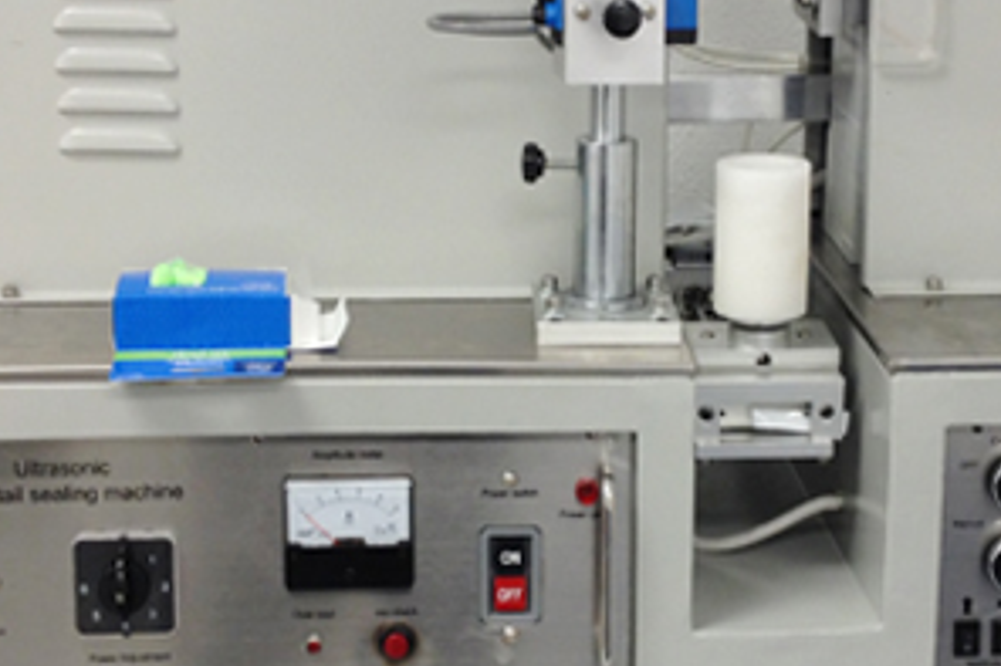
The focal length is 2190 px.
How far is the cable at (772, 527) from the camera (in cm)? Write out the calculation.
Edges: (697, 552), (851, 499)
True span ≈ 9.2 cm
Apparent span = √((851 − 697)² + (552 − 499)²) = 163 px
Distance from the camera = focal length × true span / apparent span = 2190 × 9.2 / 163 = 123.6 cm
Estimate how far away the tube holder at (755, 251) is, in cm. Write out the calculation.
Edges: (763, 153), (759, 329)
True span ≈ 9.3 cm
Apparent span = √((763 − 759)² + (329 − 153)²) = 176 px
Distance from the camera = focal length × true span / apparent span = 2190 × 9.3 / 176 = 115.7 cm
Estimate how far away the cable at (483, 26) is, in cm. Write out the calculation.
Edges: (427, 25), (539, 25)
True span ≈ 5.7 cm
Apparent span = 539 − 427 = 112 px
Distance from the camera = focal length × true span / apparent span = 2190 × 5.7 / 112 = 111.5 cm
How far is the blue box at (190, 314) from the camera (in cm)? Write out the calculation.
Edges: (111, 323), (291, 316)
True span ≈ 9.1 cm
Apparent span = √((291 − 111)² + (323 − 316)²) = 180 px
Distance from the camera = focal length × true span / apparent span = 2190 × 9.1 / 180 = 110.7 cm
